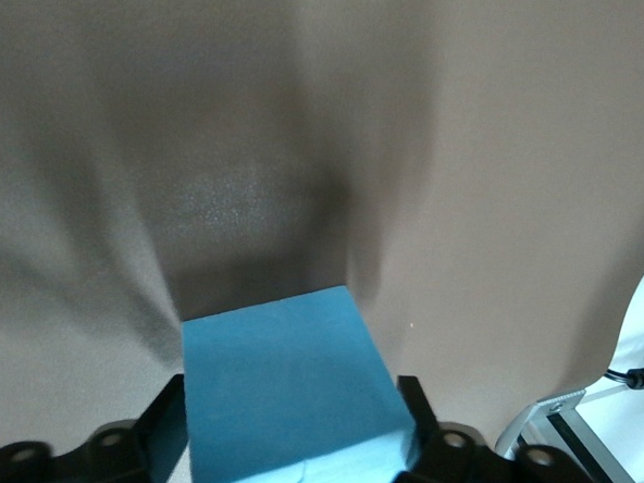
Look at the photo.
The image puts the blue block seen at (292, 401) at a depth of 11.8 cm.
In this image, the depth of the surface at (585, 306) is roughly 22.4 cm.
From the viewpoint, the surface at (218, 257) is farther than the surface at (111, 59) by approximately 4.0 cm.
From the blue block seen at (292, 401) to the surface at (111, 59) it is 9.7 cm.
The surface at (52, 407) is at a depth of 15.2 cm.
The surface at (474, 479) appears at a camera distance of 9.7 cm.
